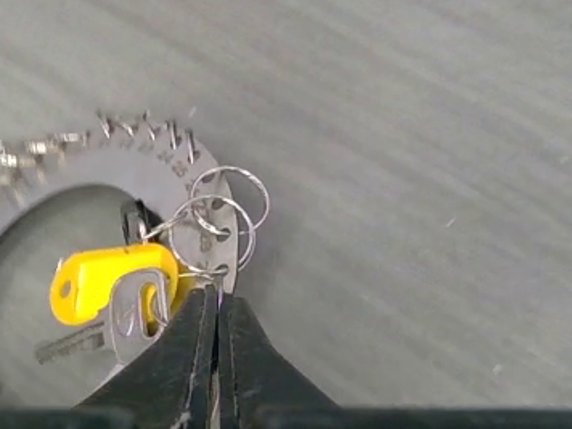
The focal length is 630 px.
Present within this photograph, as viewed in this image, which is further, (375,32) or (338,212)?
(375,32)

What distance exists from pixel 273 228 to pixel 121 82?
0.087 meters

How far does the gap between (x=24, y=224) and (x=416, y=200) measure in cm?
14.7

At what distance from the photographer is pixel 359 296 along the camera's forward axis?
0.734 ft

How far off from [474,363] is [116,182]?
0.458 feet

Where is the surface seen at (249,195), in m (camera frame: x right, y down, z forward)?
(-0.014, -0.007, 0.235)

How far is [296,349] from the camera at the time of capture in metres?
0.218

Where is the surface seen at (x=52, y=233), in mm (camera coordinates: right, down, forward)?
(-89, 7, 231)

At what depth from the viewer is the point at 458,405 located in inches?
8.36

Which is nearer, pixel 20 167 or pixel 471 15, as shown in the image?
pixel 20 167

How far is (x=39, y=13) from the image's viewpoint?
10.30 inches

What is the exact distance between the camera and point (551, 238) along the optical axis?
0.230 m

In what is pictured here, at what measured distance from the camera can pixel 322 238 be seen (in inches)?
9.07

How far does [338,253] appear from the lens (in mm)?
229

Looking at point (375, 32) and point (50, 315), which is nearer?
point (50, 315)

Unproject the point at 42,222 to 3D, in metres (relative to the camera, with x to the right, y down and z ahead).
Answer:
(-0.093, 0.003, 0.233)

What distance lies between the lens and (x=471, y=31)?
25.7cm

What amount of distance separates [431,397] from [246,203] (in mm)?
93

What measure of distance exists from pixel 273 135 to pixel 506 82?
9.1 cm

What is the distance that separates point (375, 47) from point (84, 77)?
0.385ft

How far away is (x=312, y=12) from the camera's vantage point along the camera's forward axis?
260mm
